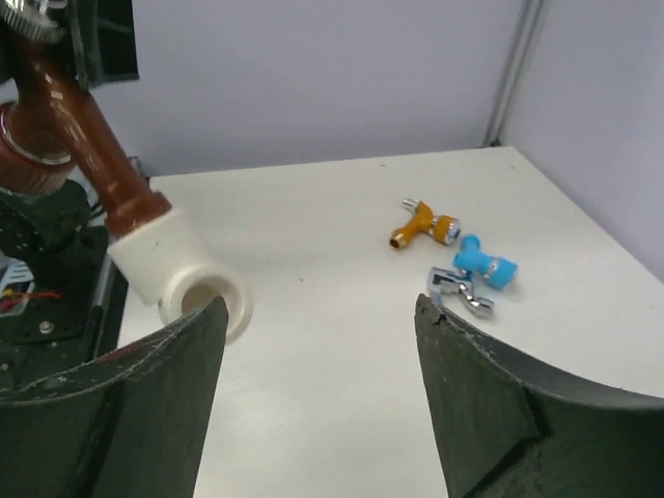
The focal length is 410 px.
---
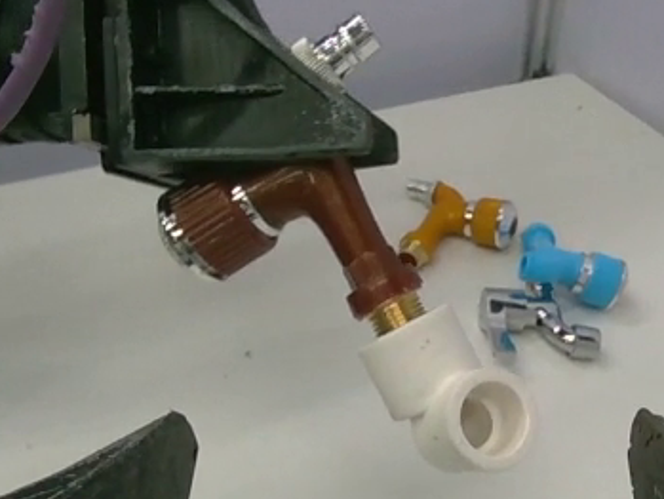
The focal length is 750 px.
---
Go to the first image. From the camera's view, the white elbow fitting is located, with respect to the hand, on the left.
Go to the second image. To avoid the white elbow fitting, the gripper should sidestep left.
